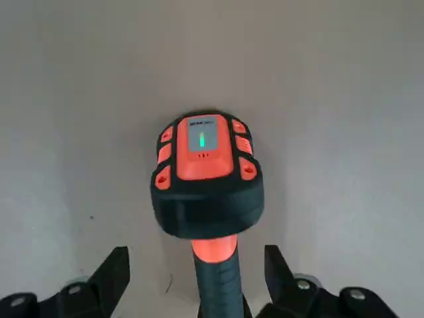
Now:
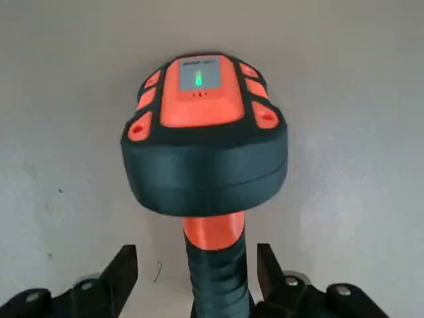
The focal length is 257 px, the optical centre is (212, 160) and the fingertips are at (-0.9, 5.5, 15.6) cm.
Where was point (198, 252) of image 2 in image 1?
[203, 264]
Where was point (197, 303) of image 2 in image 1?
[203, 305]
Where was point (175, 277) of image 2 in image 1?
[184, 288]
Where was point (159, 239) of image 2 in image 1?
[171, 256]
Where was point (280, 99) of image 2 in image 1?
[264, 143]
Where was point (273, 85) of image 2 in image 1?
[259, 132]
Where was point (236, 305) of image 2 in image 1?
[234, 305]
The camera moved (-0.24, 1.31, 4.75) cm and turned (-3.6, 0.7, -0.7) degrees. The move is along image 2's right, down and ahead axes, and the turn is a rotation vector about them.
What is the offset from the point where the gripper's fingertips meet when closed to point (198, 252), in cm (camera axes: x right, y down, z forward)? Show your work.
Match in image 1: (203, 264)
Lens distortion: small
With the camera's turn undone = (203, 264) rotated by (3.6, -0.7, 0.7) degrees = (199, 246)
Parallax in y = 246 - 252 = -6 px, too small to triangulate
Estimated depth ≈ 12.4 cm
Right of the camera = (x - centre x) · depth / focal length = (198 - 212) · 12.4 / 257 = -0.7 cm
Down from the camera = (y - centre y) · depth / focal length = (252 - 160) · 12.4 / 257 = 4.4 cm
From the fingertips = (right, down, depth) - fingertips = (-0.7, 4.4, 12.4) - (-0.9, 5.5, 15.6) = (0.2, -1.1, -3.2) cm
Is that point where the fingertips would close? maybe
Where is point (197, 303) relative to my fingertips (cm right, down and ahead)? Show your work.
Match in image 1: (203, 305)
Lens distortion: small
With the camera's turn undone = (203, 305) rotated by (3.6, -0.7, 0.7) degrees = (199, 284)
Parallax in y = 284 - 303 = -19 px
Pixels from centre = 284 - 160 = 124 px
Depth = (focal length · move down - pixels from centre · move ahead) / parallax = (257 · 1.31 - 124 · 4.75) / (-19) = (336.67 - 589) / (-19) = -252.33 / (-19) = 13.3 cm
Right of the camera = (x - centre x) · depth / focal length = (197 - 212) · 13.3 / 257 = -0.8 cm
Down from the camera = (y - centre y) · depth / focal length = (303 - 160) · 13.3 / 257 = 7.4 cm
From the fingertips = (right, down, depth) - fingertips = (-0.8, 7.4, 13.3) - (-0.9, 5.5, 15.6) = (0.1, 1.9, -2.3) cm
Is that point where the fingertips would close? maybe
